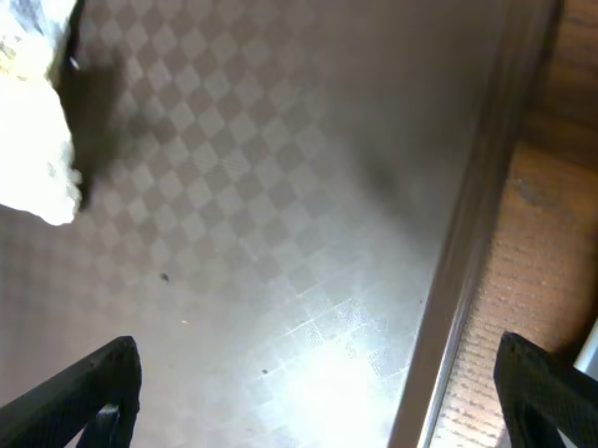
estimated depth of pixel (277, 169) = 7.4 in
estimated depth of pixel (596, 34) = 5.4 in
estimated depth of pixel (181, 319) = 8.5 in
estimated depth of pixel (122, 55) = 8.5 in
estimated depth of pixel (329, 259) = 7.1 in
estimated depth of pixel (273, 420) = 7.9 in
